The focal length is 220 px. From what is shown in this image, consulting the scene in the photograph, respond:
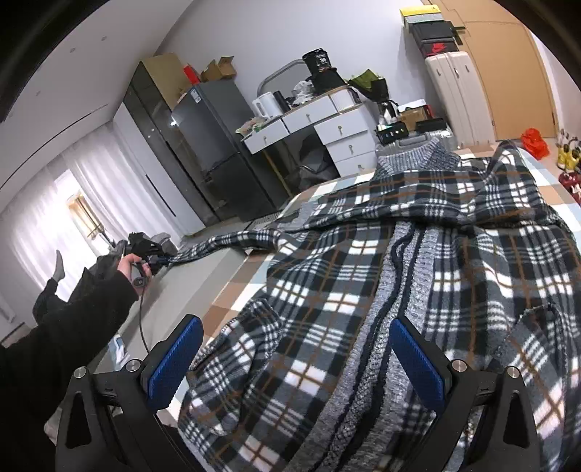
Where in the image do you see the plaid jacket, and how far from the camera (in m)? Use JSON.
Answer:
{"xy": [363, 291], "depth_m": 0.256}

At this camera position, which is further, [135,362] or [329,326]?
[329,326]

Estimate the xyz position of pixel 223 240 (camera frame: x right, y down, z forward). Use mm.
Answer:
(-159, -24, 469)

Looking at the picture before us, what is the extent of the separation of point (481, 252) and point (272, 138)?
1.62m

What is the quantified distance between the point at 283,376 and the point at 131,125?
11.132 feet

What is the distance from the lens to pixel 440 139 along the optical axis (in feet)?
2.77

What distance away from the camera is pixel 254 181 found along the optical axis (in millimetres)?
1876

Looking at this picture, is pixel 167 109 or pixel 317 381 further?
pixel 167 109

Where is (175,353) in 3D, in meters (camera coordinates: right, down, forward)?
(-0.051, 0.043, 0.077)

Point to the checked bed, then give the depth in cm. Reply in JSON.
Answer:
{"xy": [236, 283], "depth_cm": 43.6}

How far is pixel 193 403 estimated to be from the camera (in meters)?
0.20

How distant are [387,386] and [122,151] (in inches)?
152.90

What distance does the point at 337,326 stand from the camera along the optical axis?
0.765ft

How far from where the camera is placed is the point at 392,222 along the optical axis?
316mm

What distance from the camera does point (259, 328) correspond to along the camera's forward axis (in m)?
0.26

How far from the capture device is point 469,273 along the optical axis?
7.01 inches

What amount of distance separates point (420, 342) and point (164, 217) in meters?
3.68

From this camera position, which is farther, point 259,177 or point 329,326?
point 259,177

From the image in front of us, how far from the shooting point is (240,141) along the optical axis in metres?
1.70
